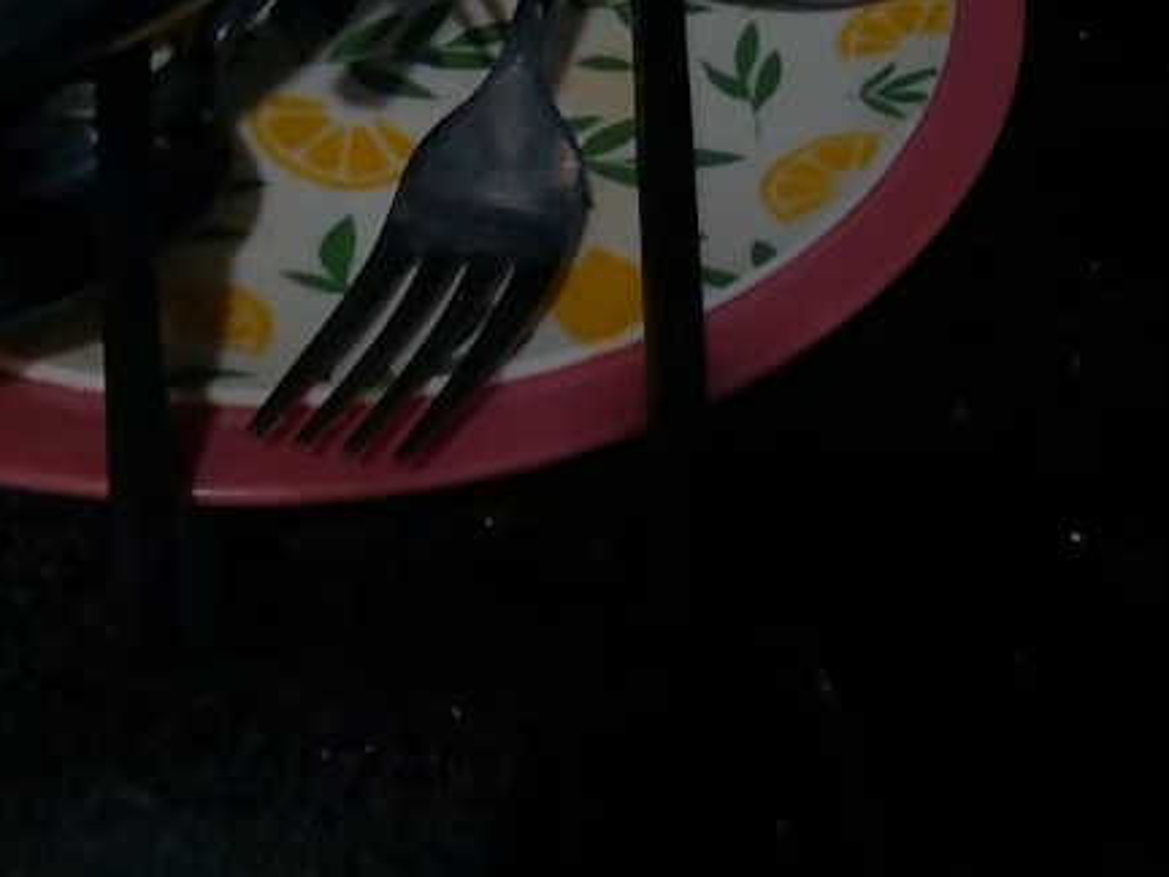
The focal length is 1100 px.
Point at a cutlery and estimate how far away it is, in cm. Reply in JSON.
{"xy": [480, 236], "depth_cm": 13.2}
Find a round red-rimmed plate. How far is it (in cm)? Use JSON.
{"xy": [845, 147], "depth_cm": 15.1}
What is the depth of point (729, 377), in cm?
12.8
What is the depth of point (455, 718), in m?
0.121
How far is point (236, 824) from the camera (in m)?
0.114
